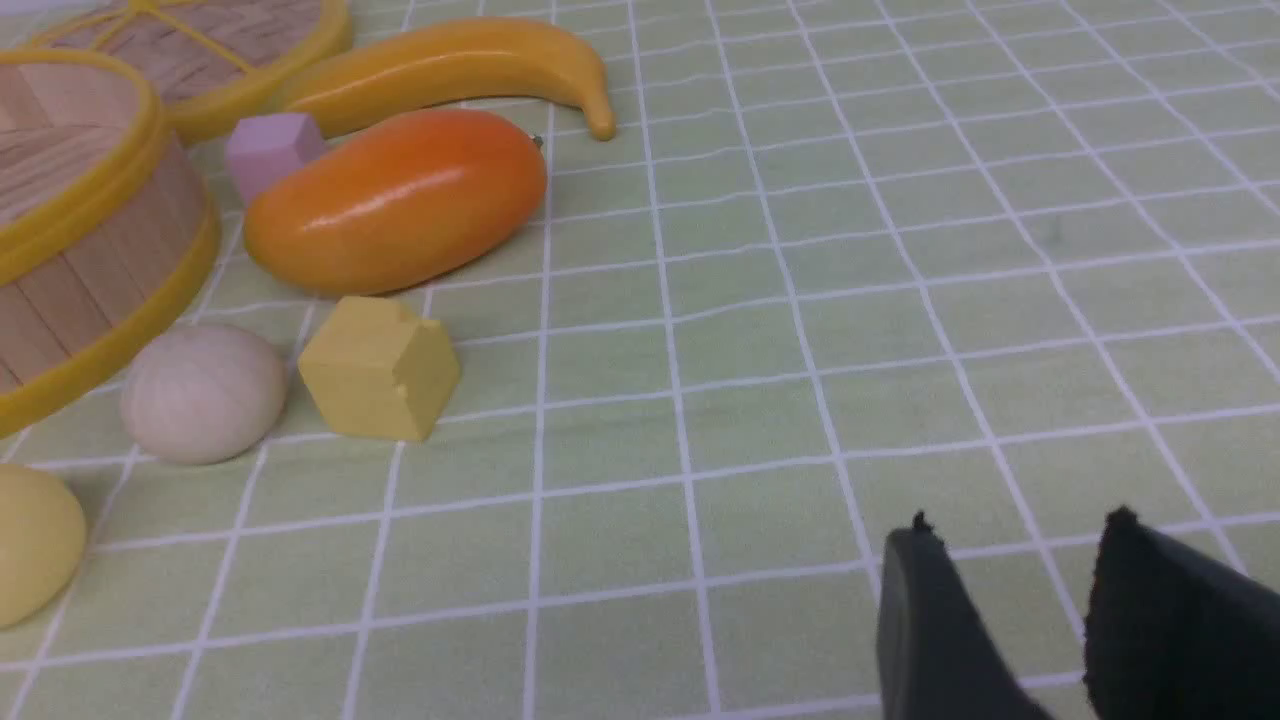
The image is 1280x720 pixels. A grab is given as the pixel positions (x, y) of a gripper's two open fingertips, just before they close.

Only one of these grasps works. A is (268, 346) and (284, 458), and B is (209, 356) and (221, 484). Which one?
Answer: B

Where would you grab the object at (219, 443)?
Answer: [[112, 477], [312, 351]]

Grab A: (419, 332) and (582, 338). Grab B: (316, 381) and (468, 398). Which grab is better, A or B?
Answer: B

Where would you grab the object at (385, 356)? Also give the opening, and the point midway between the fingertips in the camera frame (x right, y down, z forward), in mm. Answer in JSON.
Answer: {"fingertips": [[298, 393], [475, 406]], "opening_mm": 65, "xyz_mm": [-92, 8, 306]}

